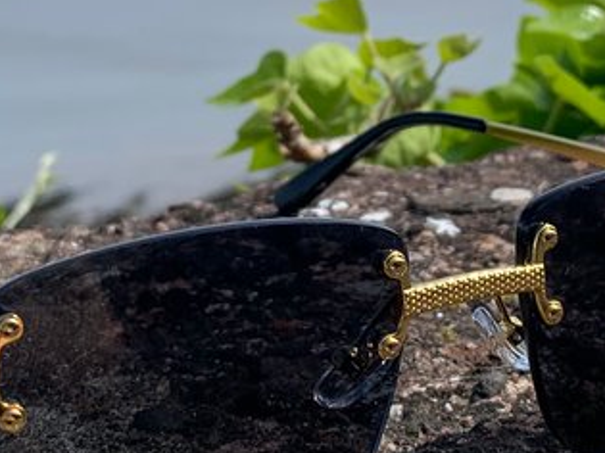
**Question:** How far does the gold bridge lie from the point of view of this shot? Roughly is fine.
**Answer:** 324mm

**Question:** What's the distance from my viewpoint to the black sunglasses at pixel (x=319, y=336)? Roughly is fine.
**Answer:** 310mm

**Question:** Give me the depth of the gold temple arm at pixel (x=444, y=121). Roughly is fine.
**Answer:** 372mm

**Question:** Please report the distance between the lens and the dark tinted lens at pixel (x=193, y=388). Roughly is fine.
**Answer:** 305mm

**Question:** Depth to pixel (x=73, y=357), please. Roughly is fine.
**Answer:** 296mm

